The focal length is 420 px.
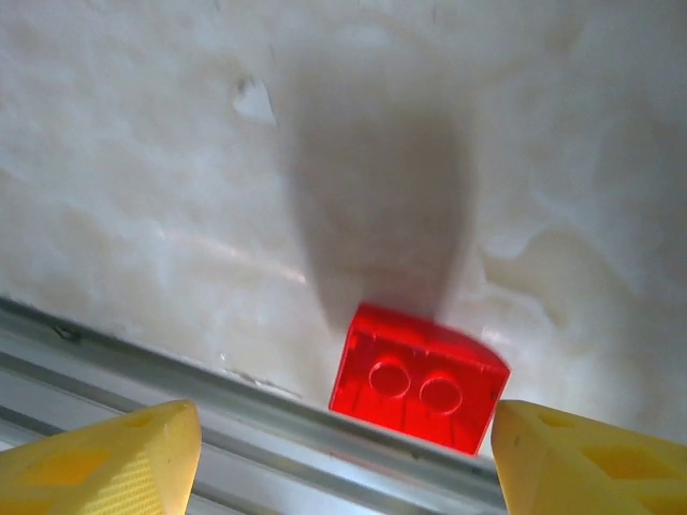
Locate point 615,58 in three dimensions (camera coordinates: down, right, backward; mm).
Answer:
(-55, 74, -113)

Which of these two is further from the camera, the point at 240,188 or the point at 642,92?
the point at 240,188

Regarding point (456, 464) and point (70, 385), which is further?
point (70, 385)

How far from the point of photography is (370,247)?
0.461ft

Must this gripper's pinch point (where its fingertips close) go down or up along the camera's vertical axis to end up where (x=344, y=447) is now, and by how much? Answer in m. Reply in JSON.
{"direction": "down", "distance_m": 0.036}

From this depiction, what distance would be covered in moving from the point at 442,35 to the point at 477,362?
3.71 inches

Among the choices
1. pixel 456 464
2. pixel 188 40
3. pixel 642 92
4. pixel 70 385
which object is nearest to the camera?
pixel 642 92

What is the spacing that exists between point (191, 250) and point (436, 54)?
10.5 cm

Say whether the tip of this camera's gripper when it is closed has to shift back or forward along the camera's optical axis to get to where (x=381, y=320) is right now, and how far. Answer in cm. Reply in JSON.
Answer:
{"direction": "forward", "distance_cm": 4.1}

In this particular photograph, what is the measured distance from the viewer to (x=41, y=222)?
0.164m

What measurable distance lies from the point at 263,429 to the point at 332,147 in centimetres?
11.1

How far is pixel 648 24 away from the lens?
0.361ft

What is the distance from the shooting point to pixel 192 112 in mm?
140

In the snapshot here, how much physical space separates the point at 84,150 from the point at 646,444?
0.594 feet

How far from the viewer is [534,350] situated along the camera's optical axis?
138mm

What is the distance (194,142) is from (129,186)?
32mm

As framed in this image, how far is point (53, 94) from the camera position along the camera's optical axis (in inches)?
5.86

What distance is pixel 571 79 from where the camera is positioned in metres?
0.117

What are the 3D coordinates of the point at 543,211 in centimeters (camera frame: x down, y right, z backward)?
(-1.5, 6.0, -12.7)

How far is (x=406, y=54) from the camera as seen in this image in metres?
0.123

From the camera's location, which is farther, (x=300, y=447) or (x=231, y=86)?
(x=300, y=447)

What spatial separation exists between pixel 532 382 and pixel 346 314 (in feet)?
0.220

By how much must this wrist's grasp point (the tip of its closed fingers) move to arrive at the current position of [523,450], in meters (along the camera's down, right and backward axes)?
(0.000, 0.033, 0.014)

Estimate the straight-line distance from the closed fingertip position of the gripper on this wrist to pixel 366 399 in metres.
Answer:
0.038

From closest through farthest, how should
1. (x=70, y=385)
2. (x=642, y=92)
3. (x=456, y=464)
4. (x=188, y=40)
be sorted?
(x=642, y=92) → (x=188, y=40) → (x=456, y=464) → (x=70, y=385)

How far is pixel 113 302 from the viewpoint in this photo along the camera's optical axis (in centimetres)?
16.7

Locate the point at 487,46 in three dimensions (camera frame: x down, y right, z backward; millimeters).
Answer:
(-61, 41, -119)
